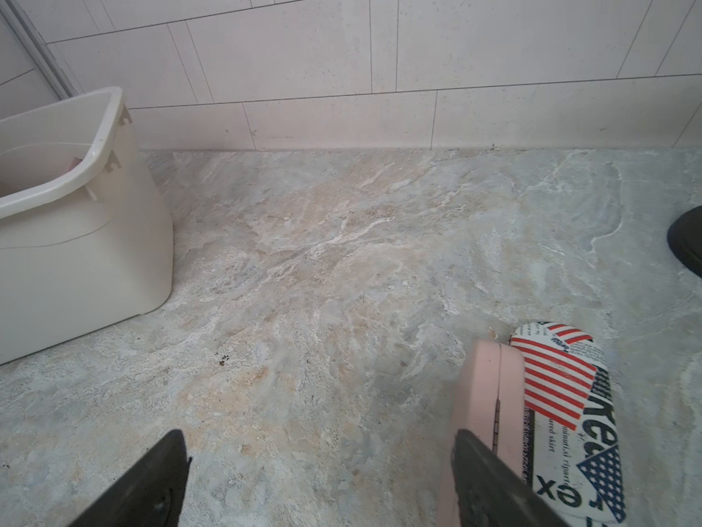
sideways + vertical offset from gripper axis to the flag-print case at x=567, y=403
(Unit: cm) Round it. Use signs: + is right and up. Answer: (17, -9)
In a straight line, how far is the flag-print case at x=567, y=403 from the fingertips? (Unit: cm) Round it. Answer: 21
